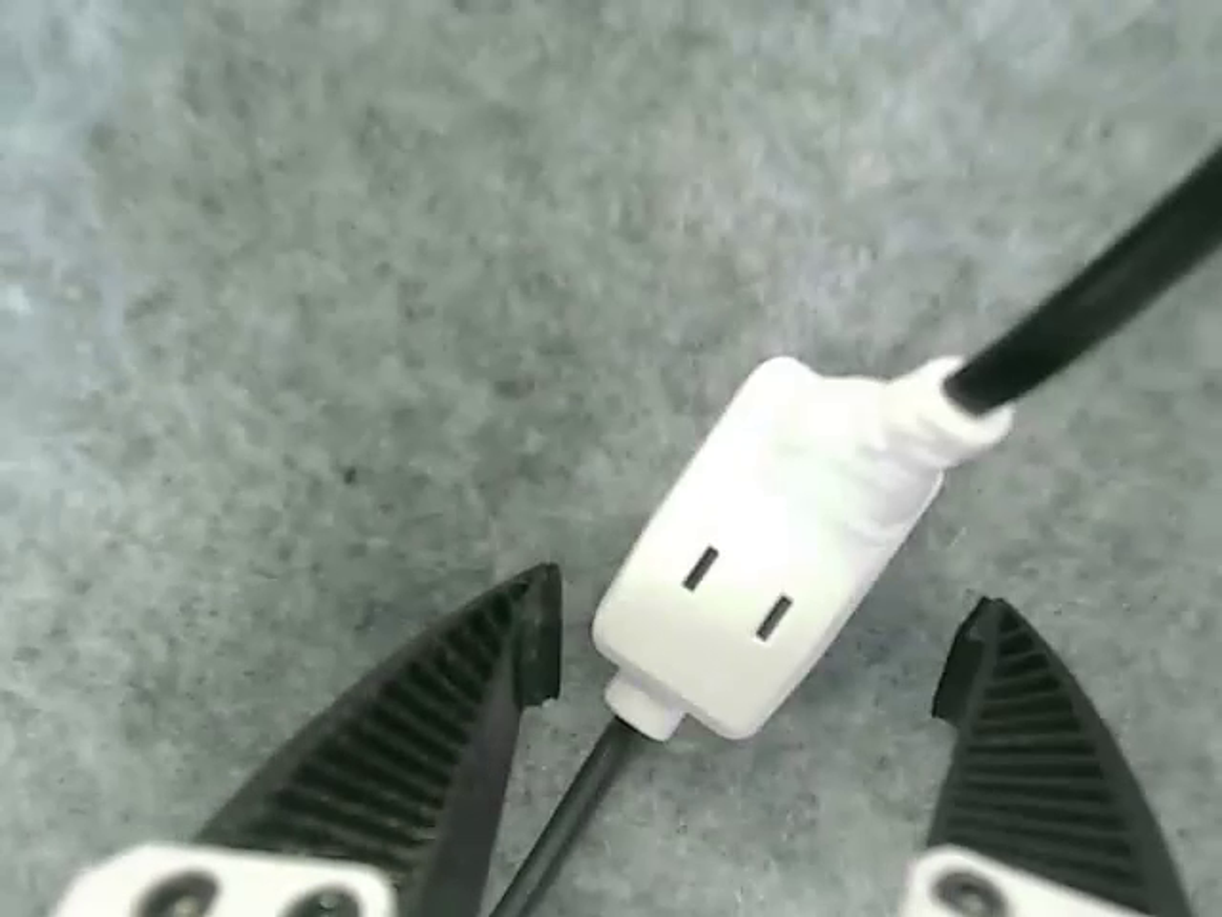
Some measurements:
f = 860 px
- How wide should I open the fingers to get around the white plug at (812, 478), in millimetres?
= 30
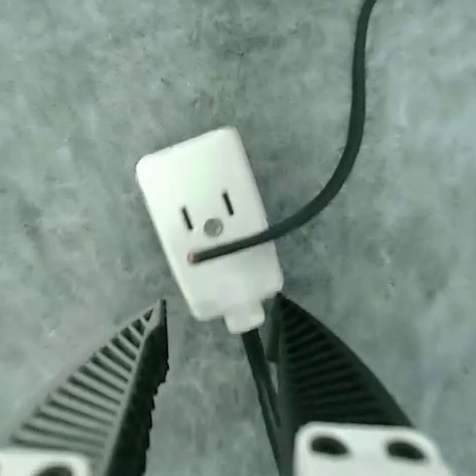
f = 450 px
- How wide should I open the fingers to get around the small white two-slot socket block at (198, 186), in millimetres?
= 31
